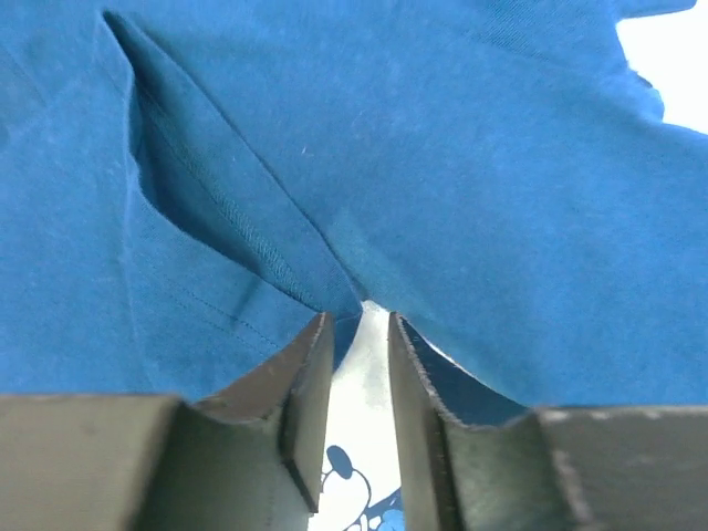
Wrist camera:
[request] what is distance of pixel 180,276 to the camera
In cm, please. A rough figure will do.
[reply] Estimated at 16 cm.
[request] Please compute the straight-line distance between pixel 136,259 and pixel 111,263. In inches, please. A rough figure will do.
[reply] roughly 1 in
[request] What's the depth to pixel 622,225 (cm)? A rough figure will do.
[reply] Its depth is about 15 cm.
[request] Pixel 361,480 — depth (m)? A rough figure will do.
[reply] It's about 0.18 m away.
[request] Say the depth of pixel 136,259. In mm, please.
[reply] 159 mm.
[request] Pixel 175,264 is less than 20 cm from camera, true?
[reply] yes
